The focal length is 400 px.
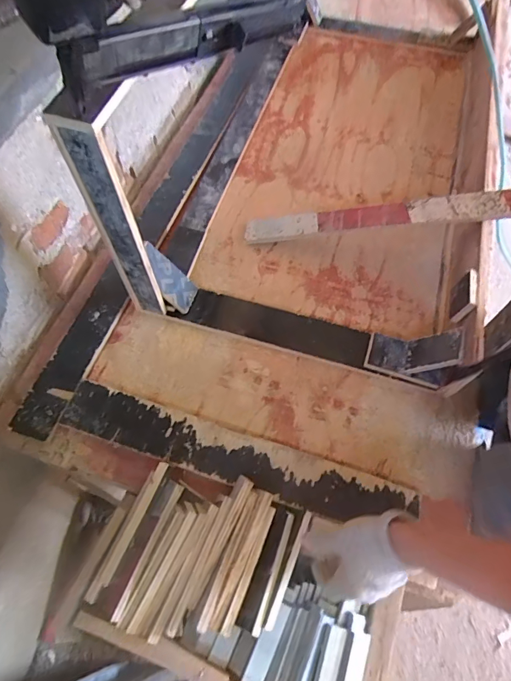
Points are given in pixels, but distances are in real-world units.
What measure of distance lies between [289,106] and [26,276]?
84.3cm

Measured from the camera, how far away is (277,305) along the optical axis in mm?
798

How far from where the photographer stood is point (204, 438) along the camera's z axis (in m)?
0.659

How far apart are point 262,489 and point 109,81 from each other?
0.552 metres

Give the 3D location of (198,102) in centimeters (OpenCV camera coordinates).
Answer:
(-15.4, -64.4, 109.3)

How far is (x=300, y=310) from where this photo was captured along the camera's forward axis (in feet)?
2.604

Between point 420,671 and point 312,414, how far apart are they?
89.1 cm

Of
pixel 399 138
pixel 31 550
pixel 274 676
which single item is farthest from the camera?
pixel 399 138

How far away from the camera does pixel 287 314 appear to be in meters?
0.785

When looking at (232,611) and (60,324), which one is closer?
(232,611)

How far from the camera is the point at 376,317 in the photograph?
0.788 m

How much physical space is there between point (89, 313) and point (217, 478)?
0.392 m

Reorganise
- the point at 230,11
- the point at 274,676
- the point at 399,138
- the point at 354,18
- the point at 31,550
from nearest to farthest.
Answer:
the point at 230,11 < the point at 274,676 < the point at 31,550 < the point at 399,138 < the point at 354,18

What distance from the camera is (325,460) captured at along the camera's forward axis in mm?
650

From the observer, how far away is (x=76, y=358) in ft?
2.339

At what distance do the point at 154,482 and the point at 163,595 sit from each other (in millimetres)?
148

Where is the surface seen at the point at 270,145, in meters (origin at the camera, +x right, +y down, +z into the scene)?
(0.038, -0.498, 1.027)

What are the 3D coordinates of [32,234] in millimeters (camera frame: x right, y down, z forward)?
(-376, -179, 680)

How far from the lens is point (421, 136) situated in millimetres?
1050

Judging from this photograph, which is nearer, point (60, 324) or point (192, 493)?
point (192, 493)

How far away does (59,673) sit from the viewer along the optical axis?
102.0cm

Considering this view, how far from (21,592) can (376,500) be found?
0.832m

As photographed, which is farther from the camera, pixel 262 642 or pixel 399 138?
pixel 399 138
